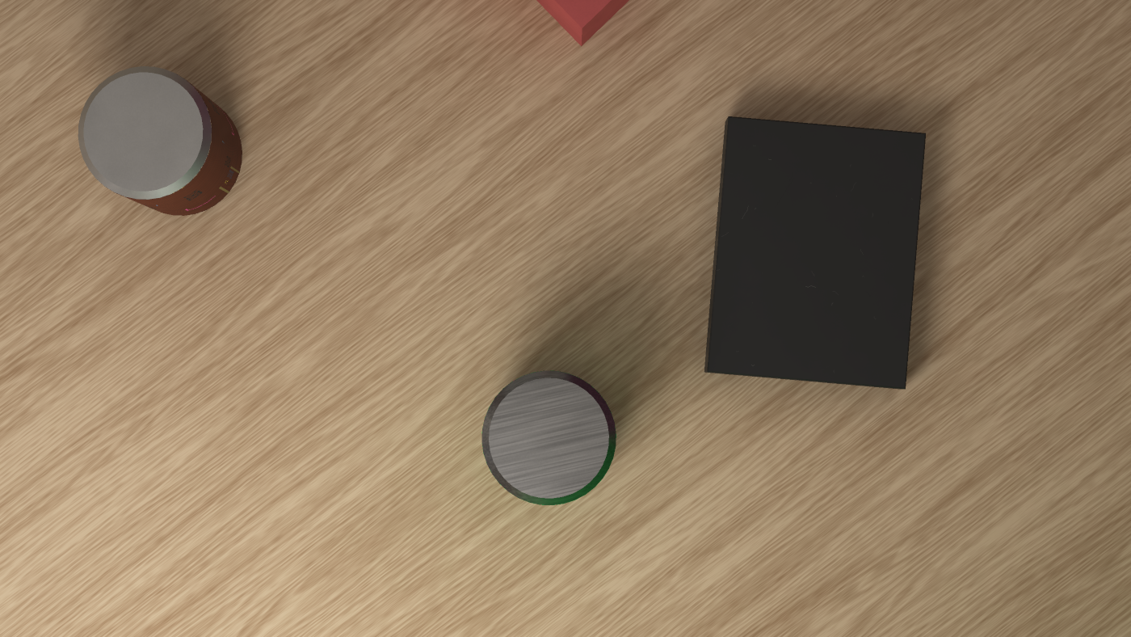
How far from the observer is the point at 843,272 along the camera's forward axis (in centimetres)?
115.8

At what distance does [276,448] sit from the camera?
118.1cm

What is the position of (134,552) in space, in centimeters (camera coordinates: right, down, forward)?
(-26.0, 14.1, 117.9)

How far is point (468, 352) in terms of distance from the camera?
46.56 inches

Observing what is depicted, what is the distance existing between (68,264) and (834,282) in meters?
0.46

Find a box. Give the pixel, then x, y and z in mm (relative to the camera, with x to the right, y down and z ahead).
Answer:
(815, 252), at (148, -39, 1158)

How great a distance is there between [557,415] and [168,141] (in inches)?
10.31

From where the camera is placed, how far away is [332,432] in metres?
1.18

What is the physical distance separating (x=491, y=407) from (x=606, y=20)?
0.26 metres

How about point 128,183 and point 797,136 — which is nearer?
point 128,183

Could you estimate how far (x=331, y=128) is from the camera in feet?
3.90

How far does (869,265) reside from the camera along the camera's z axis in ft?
3.80

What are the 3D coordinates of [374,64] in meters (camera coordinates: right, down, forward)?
(-0.116, -0.155, 1.189)

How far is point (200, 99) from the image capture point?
3.546 feet

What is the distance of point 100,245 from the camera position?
1185 mm

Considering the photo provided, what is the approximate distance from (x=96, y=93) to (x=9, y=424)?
0.748 ft

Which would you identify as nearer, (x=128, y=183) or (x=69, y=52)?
(x=128, y=183)
